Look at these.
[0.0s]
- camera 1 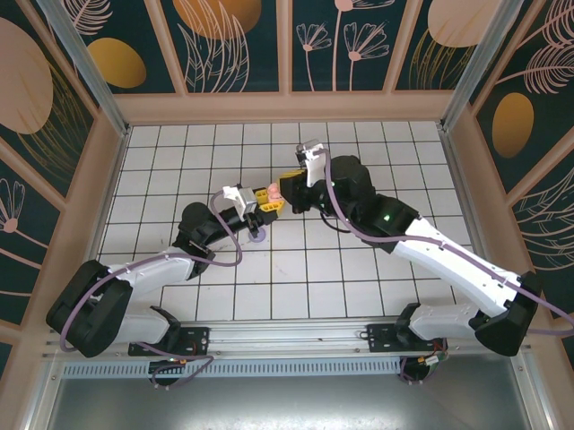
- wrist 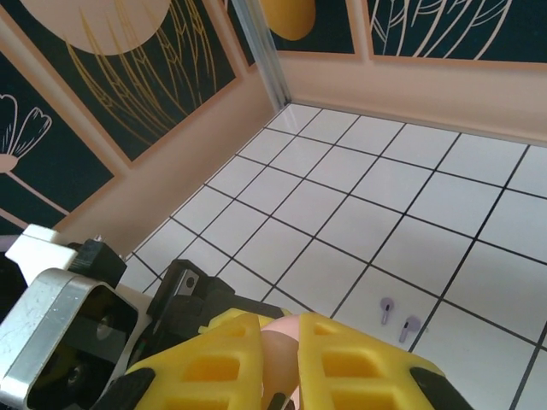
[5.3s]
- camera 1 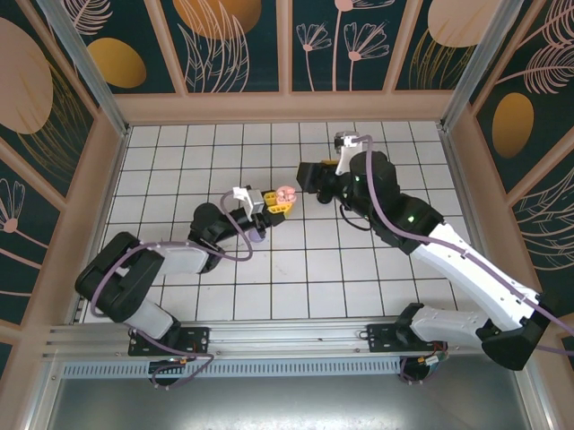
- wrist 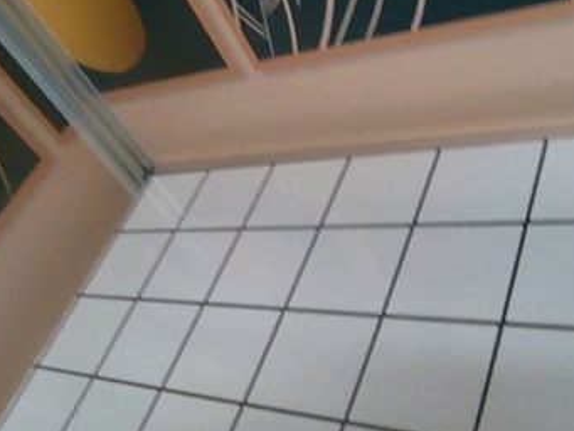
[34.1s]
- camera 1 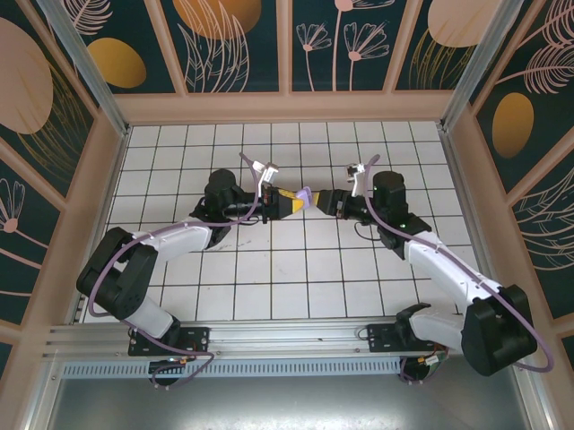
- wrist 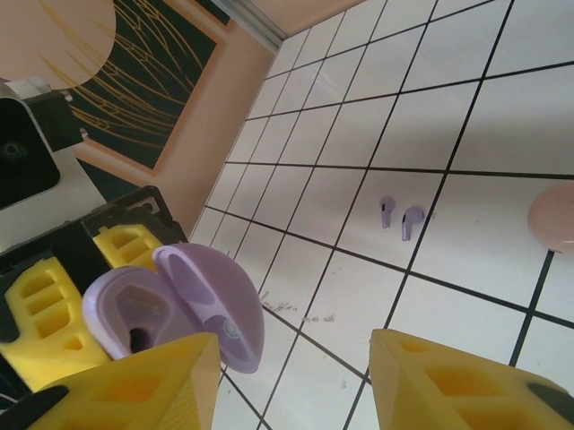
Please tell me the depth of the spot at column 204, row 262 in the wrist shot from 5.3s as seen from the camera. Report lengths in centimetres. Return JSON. {"result_cm": 72}
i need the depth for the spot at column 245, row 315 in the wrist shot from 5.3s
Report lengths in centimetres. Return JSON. {"result_cm": 64}
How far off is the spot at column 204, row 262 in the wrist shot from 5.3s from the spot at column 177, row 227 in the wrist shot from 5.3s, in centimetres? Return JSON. {"result_cm": 9}
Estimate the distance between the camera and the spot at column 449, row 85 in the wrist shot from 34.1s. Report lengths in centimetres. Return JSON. {"result_cm": 37}
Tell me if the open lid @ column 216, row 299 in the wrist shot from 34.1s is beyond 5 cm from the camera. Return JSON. {"result": true}
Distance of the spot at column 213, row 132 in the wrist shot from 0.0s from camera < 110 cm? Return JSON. {"result": true}
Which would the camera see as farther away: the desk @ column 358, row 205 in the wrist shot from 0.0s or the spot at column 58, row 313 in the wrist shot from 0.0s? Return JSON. {"result": "desk @ column 358, row 205 in the wrist shot from 0.0s"}
